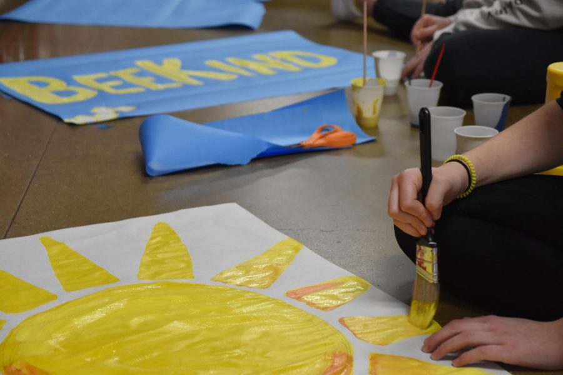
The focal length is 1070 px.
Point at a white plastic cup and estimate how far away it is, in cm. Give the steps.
Pixel: (444, 130)
Endpoints: (440, 160), (448, 107)
Size in the image = sqrt((448 - 440)^2 + (160 - 107)^2) = 54 px
True size ≈ 10.0 cm
Depth = focal length * true size / size in the image = 1070 * 10.0 / 54 = 198.1 cm
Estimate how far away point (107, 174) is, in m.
1.915
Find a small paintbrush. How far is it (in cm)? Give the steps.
Pixel: (425, 244)
Endpoints: (423, 328), (427, 109)
Size in the image = sqrt((427 - 423)^2 + (328 - 109)^2) = 219 px
True size ≈ 28.1 cm
Depth = focal length * true size / size in the image = 1070 * 28.1 / 219 = 137.3 cm
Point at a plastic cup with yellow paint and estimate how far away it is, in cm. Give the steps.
Pixel: (367, 100)
Endpoints: (365, 126), (369, 78)
Size in the image = sqrt((369 - 365)^2 + (126 - 78)^2) = 48 px
True size ≈ 9.7 cm
Depth = focal length * true size / size in the image = 1070 * 9.7 / 48 = 216.2 cm
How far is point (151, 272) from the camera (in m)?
1.540
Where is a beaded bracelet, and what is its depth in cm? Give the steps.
Pixel: (468, 169)
Endpoints: (459, 155), (470, 193)
Size in the image = sqrt((470 - 459)^2 + (193 - 155)^2) = 40 px
True size ≈ 5.3 cm
Depth = focal length * true size / size in the image = 1070 * 5.3 / 40 = 141.8 cm
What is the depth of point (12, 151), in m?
2.036
